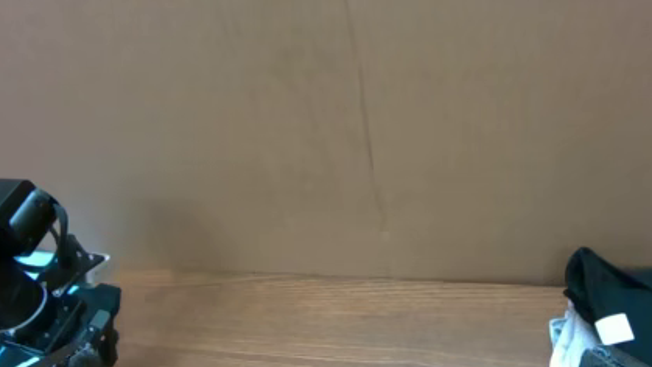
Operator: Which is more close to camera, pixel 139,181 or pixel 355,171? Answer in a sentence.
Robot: Checking pixel 139,181 against pixel 355,171, the one with less depth is pixel 355,171.
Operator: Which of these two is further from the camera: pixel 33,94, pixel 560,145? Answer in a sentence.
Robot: Of pixel 33,94 and pixel 560,145, the one sitting further away is pixel 33,94.
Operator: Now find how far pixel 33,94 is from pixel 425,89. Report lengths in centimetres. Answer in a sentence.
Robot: Going straight from pixel 425,89 to pixel 33,94 covers 54.3 centimeters.
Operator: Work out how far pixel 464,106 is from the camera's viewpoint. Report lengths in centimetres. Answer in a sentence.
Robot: The estimated depth of pixel 464,106 from the camera is 58.8 centimeters.
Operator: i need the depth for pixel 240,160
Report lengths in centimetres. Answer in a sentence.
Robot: The camera depth at pixel 240,160 is 72.3 centimeters.
